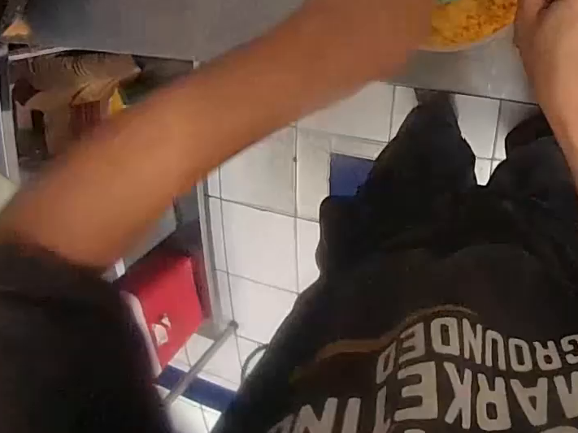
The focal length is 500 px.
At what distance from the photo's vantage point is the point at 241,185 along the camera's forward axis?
1580 mm

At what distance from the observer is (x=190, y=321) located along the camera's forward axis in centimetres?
163.4

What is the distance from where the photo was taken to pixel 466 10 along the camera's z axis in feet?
1.339

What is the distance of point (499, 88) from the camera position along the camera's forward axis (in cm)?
45.3

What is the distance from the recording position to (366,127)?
53.00 inches

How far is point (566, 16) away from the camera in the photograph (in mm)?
247

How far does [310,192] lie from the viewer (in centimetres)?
148.5

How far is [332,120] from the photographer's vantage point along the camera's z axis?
1.371 meters

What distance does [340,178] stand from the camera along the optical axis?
1490 mm
